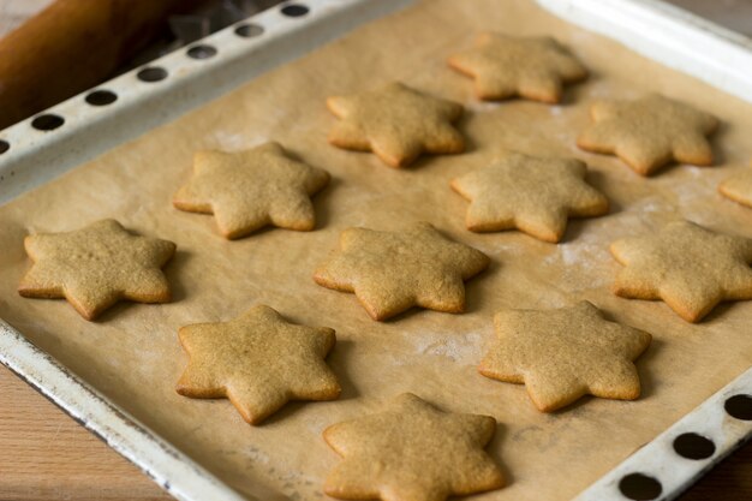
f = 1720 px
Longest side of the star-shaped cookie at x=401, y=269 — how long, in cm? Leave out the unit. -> 6.5
